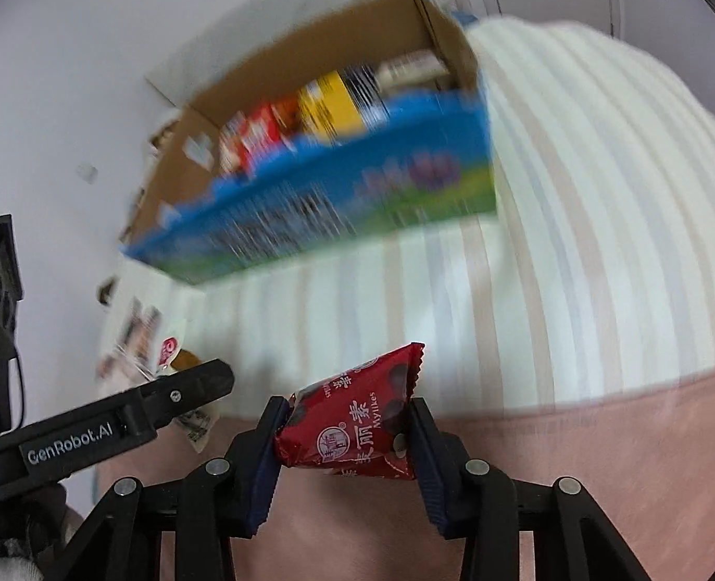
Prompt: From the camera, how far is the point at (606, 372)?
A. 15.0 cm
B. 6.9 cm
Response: A

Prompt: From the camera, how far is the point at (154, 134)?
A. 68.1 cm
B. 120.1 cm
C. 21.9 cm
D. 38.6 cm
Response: B

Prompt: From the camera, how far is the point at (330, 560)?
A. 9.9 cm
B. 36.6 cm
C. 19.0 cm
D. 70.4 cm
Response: C

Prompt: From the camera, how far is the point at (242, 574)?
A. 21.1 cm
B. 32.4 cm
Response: A

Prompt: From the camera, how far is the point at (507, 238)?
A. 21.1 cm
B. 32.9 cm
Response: A

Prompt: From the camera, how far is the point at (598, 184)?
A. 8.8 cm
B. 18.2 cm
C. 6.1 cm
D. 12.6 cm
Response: B

